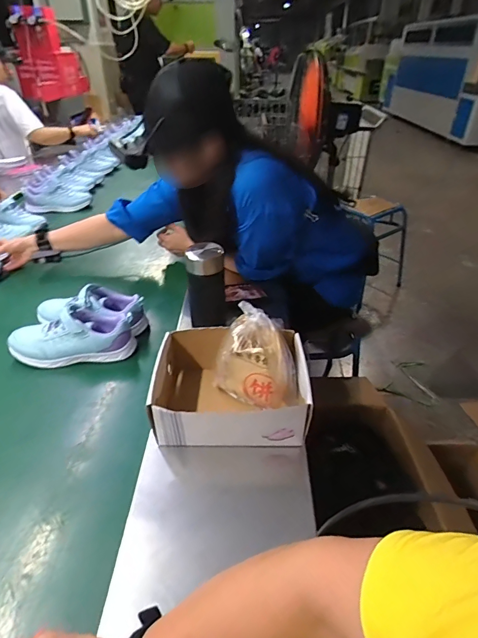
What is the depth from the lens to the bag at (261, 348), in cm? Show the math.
Edges: (250, 304), (250, 406)
Real size parallel to the image plane ≈ 16.4 cm
Size in pixels = 406 − 304 = 102 px
Focal length ≈ 390 px
Depth = focal length × real size ÷ size in pixels = 390 × 16.4 ÷ 102 = 62.7 cm
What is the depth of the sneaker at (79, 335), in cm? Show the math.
Edges: (7, 343), (131, 330)
Real size parallel to the image plane ≈ 24.6 cm
Size in pixels = √((131 − 7)² + (343 − 330)²) = 125 px
Depth = focal length × real size ÷ size in pixels = 390 × 24.6 ÷ 125 = 76.8 cm
